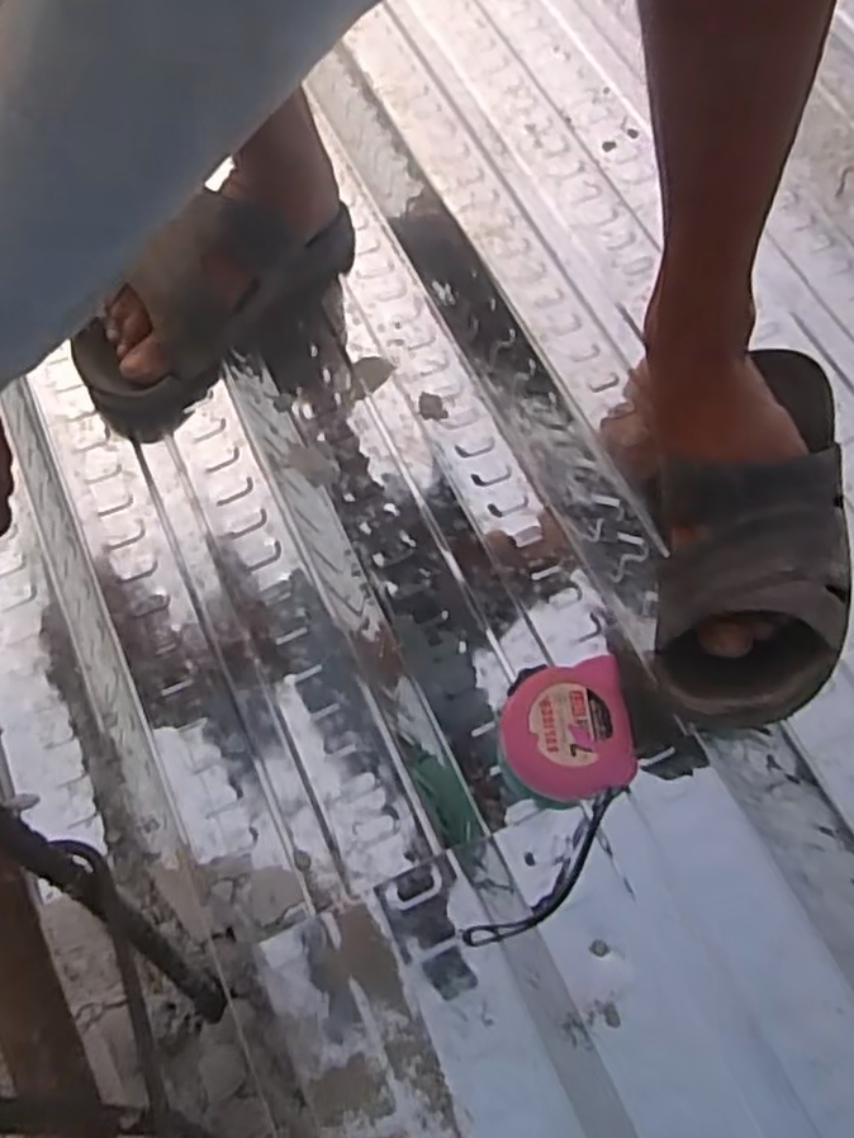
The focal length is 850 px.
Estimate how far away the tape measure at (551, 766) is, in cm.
49.7
